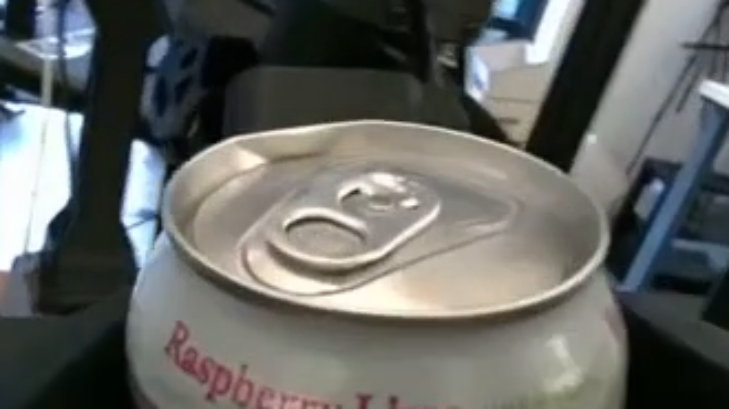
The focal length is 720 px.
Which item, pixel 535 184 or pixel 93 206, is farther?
pixel 93 206

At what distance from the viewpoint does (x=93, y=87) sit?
1.691 feet

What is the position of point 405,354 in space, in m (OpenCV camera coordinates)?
(0.004, 0.016, 0.075)

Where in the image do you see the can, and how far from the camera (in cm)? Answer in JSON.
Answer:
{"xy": [376, 368], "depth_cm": 7.5}

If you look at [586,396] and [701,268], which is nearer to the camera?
[586,396]

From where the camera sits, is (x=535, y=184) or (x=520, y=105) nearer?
(x=535, y=184)

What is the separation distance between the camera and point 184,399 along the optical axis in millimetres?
79

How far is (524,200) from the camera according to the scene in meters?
0.10

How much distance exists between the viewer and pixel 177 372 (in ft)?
0.26

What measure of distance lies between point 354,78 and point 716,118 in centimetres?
276.2

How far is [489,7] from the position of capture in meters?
0.22

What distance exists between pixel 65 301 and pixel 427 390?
556 millimetres

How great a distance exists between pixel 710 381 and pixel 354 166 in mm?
50

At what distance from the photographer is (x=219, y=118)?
0.27 meters

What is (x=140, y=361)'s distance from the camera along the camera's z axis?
0.09m

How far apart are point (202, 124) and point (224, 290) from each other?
0.20 m

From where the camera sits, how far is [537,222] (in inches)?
3.71

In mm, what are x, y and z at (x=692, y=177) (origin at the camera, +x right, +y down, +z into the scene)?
(1191, -97, 2716)
